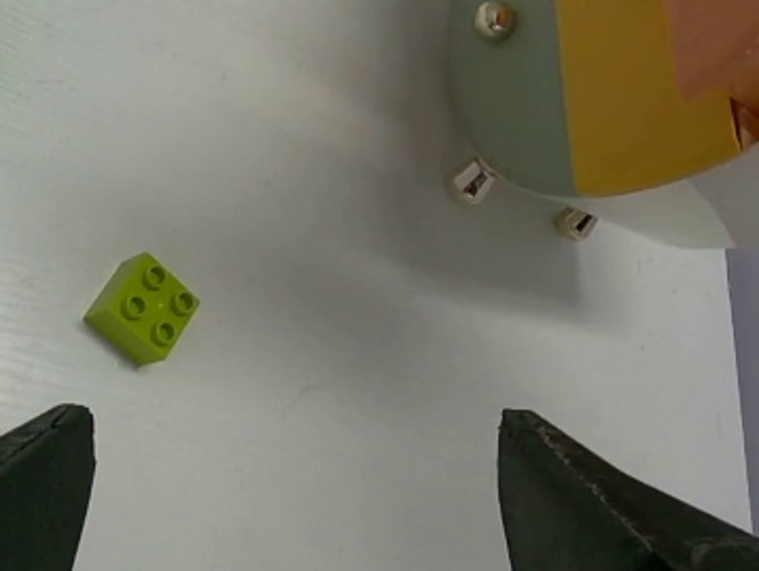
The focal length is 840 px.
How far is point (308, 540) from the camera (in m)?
0.388
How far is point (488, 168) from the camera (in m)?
0.486
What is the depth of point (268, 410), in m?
0.384
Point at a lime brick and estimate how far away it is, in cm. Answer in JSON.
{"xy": [140, 313], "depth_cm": 32.3}
